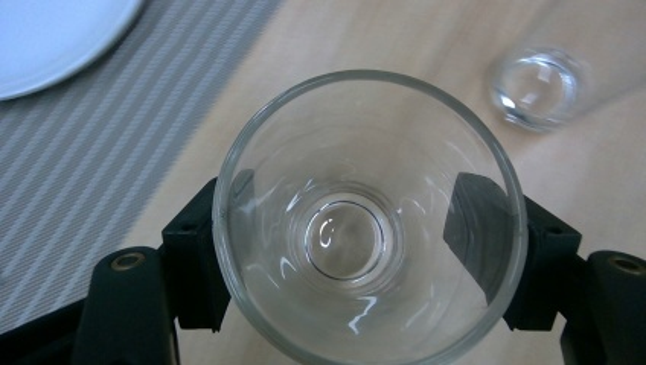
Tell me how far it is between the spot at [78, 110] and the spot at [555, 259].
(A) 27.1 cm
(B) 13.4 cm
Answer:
(A) 27.1 cm
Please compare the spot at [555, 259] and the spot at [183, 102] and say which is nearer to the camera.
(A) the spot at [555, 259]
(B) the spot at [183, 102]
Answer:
(A) the spot at [555, 259]
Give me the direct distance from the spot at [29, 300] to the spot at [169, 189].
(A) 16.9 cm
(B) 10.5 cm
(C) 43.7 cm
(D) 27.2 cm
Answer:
(B) 10.5 cm
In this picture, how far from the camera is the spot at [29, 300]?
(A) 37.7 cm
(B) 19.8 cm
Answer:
(B) 19.8 cm
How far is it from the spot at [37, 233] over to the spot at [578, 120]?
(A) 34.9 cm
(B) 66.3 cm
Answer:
(A) 34.9 cm
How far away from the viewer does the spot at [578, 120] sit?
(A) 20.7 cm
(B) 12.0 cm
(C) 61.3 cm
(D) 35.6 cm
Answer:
(A) 20.7 cm
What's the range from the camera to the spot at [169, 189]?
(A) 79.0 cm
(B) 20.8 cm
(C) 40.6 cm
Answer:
(B) 20.8 cm
